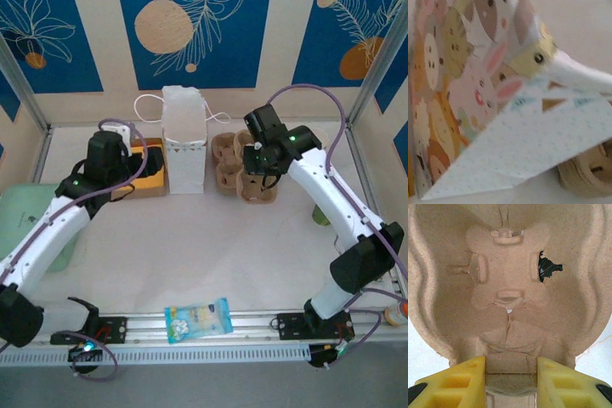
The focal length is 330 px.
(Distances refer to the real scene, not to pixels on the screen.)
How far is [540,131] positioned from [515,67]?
71 millimetres

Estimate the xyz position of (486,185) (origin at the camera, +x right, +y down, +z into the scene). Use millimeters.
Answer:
(-25, 87, 349)

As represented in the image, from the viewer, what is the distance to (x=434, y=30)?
0.256 m

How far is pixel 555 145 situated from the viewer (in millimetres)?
258

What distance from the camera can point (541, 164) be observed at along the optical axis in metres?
0.304

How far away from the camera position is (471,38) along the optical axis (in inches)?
7.72

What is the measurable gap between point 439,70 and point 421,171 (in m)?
0.126

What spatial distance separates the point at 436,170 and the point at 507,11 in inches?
6.91

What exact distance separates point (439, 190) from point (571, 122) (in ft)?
0.569

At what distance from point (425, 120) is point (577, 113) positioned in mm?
147

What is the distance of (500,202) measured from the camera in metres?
0.384

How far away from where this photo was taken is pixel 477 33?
189mm

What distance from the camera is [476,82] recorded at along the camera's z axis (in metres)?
0.198

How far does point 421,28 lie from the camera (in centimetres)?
29.2

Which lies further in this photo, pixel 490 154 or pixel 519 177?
pixel 519 177

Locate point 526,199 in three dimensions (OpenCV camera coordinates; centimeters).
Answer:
(1.9, 11.5, 39.9)

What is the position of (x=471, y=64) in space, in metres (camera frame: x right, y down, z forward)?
(-0.024, -0.023, 0.200)

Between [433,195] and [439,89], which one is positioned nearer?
[439,89]

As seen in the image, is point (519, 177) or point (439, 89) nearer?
point (439, 89)

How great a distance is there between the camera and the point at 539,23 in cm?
15.0

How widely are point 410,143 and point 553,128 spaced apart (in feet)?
0.681
